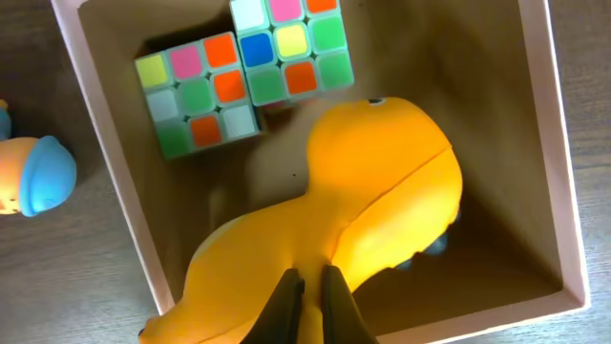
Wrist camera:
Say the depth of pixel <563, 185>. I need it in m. Approximately 0.131 m.
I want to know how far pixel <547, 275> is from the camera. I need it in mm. Approximately 151 mm.
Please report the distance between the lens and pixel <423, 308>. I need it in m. Approximately 0.159 m.
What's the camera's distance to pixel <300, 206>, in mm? Approximately 116 mm.
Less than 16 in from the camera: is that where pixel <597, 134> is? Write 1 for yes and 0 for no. 1
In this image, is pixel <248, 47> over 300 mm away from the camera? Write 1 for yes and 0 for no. 0
